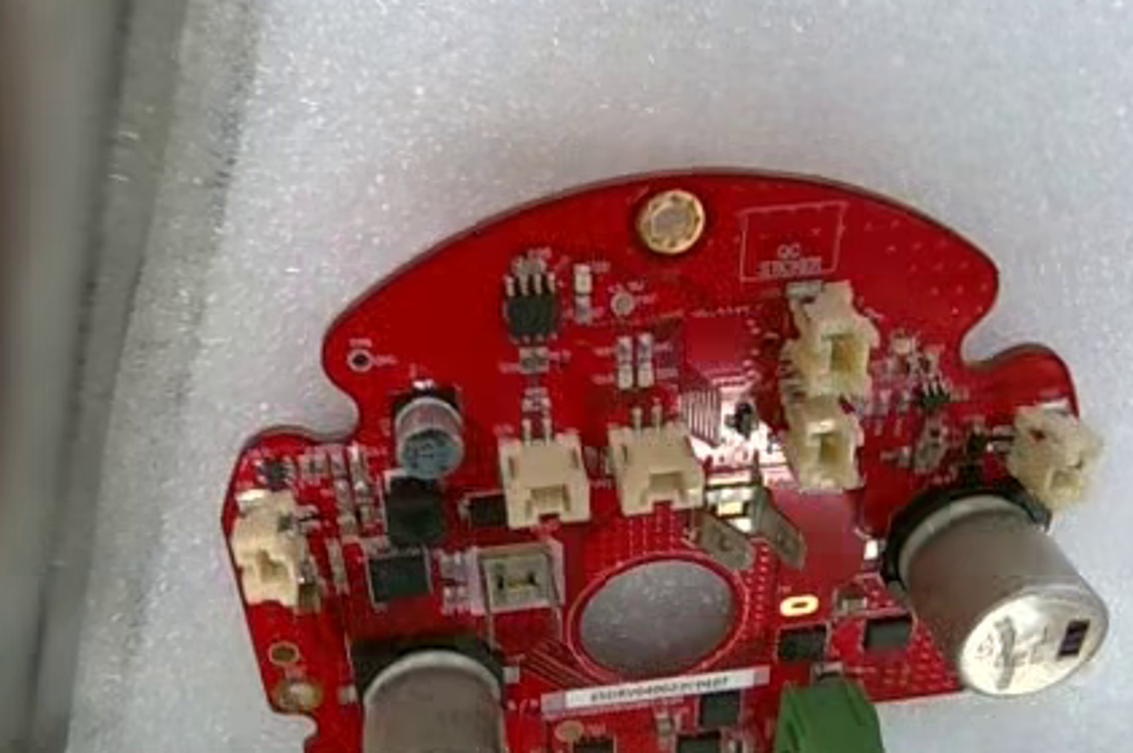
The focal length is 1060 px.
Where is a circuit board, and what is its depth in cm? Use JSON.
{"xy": [526, 418], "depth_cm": 10.6}
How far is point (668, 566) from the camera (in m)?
0.119
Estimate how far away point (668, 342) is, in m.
0.102
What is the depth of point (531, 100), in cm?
10.6
